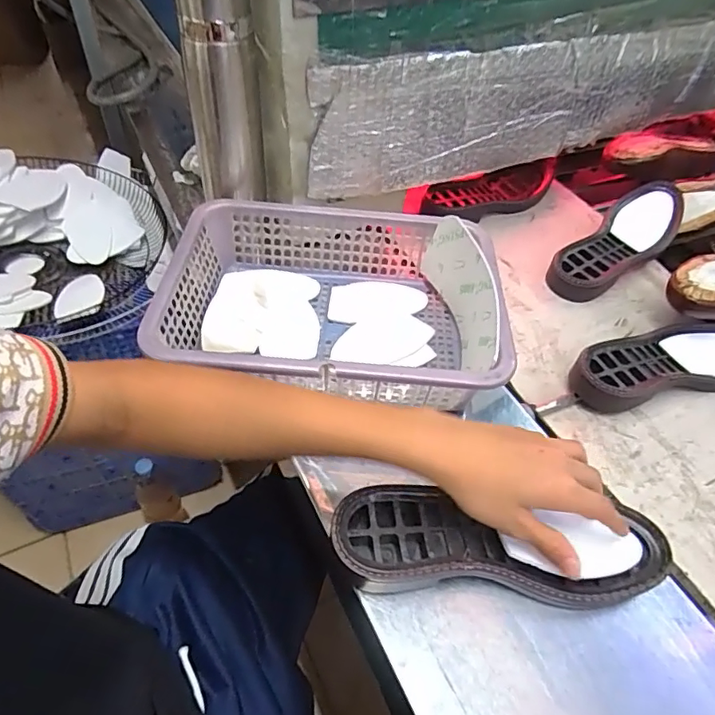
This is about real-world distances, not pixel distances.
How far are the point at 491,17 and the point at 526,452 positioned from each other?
46.1 centimetres

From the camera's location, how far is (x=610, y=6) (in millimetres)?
592

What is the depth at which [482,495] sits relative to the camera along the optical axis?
0.349m

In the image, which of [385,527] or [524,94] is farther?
[524,94]

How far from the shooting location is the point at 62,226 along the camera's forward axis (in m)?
0.825

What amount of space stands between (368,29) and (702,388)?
0.515m

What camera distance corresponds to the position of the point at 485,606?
1.255ft

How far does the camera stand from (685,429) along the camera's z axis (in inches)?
20.82

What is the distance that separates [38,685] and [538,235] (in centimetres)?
74.1

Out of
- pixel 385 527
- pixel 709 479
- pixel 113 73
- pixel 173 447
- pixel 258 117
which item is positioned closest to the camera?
pixel 173 447

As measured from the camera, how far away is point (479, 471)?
0.347 m

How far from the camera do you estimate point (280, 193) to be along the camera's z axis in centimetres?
61.5

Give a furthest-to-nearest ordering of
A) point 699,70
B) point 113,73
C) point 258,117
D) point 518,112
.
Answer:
point 113,73 > point 699,70 > point 518,112 > point 258,117

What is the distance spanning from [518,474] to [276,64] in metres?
0.439

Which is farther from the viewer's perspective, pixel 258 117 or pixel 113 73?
pixel 113 73

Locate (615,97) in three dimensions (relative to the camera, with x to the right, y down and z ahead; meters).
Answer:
(0.337, -0.339, 0.664)

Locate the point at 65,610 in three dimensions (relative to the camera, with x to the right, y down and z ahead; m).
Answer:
(-0.163, 0.141, 0.284)

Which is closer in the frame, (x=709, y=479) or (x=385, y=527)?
(x=385, y=527)

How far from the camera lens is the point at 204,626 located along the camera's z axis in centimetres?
40.0

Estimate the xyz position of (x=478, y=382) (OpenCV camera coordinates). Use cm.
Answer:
(10.0, 2.1, 42.0)

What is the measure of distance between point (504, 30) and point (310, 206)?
28.2 centimetres

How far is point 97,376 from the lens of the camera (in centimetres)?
32.8

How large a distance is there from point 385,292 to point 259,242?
157 millimetres
